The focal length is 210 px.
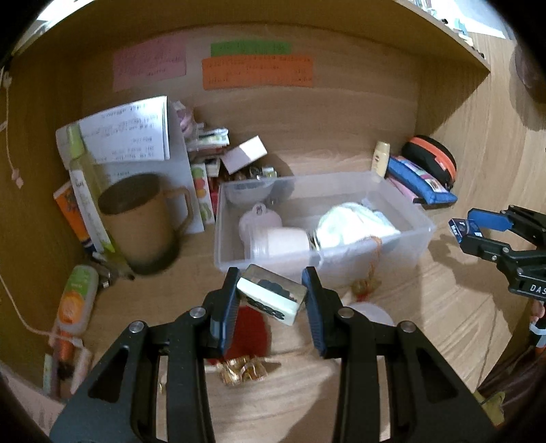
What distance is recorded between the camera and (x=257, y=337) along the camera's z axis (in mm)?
177

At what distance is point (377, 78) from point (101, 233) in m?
0.597

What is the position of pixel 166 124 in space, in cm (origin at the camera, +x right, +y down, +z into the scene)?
(-10.8, -9.8, 17.8)

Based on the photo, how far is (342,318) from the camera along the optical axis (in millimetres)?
73

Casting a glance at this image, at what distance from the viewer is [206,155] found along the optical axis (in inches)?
10.95

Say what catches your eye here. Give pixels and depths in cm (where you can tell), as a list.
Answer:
- clear plastic bin [403,211]
- white block [270,299]: 9.6 cm
- wooden desk [444,324]

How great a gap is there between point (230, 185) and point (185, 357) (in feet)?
0.866

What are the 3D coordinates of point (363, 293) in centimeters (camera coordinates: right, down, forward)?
(10.5, 8.6, 21.8)

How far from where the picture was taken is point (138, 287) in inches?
8.97

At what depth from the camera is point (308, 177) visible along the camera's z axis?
0.310 meters

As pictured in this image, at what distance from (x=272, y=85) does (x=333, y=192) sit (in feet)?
0.742

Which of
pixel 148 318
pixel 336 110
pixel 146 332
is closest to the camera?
pixel 146 332

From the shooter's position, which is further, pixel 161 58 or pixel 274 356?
pixel 161 58

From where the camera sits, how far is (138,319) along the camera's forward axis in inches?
7.49

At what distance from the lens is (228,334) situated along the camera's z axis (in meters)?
0.074

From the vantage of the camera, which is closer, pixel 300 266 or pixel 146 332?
pixel 146 332

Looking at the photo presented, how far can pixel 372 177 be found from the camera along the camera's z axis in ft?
1.064

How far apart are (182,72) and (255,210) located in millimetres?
278
